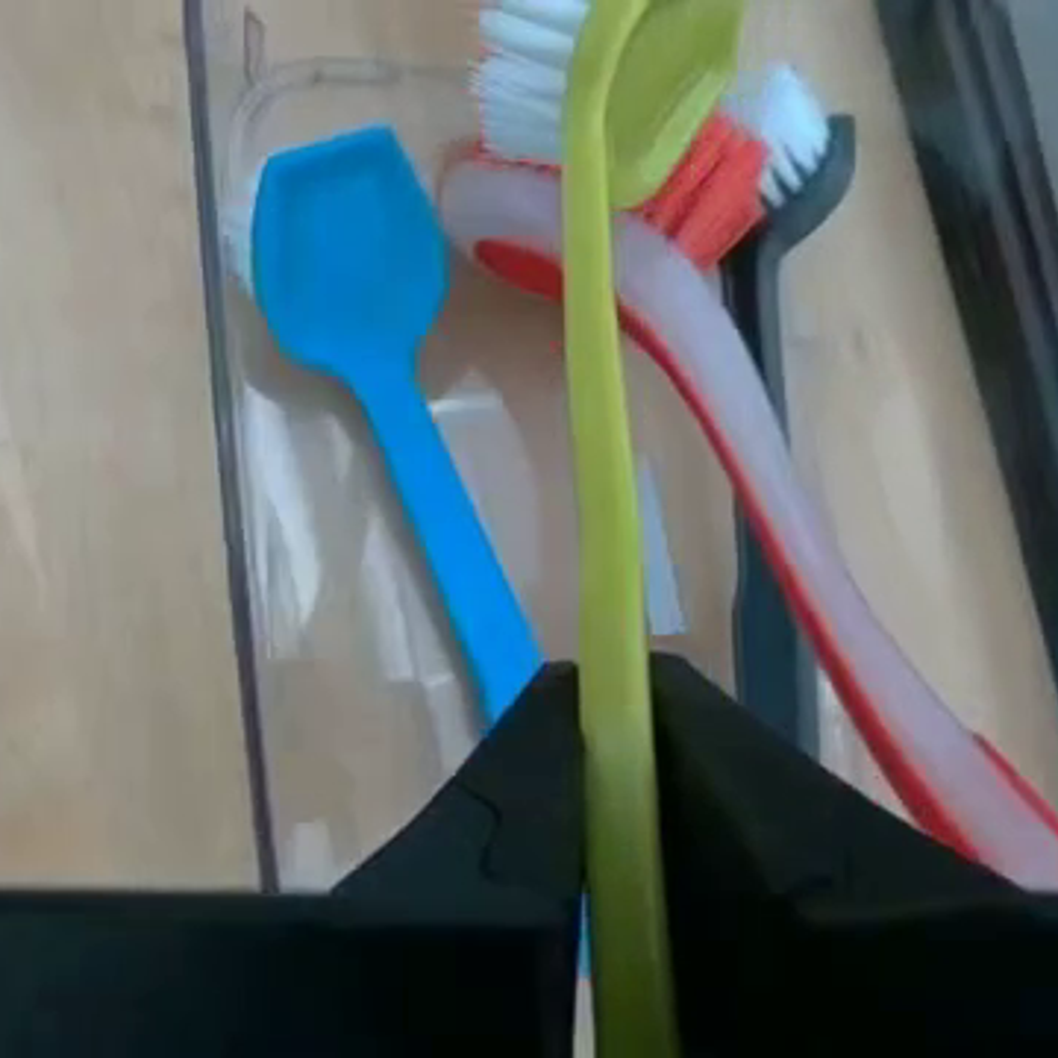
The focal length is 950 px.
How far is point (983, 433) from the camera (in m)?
0.282
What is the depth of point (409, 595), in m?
0.218
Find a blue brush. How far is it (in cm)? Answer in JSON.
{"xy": [342, 245], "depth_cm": 18.8}
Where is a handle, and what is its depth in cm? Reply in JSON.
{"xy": [492, 630], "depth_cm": 20.6}
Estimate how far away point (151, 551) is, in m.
0.202
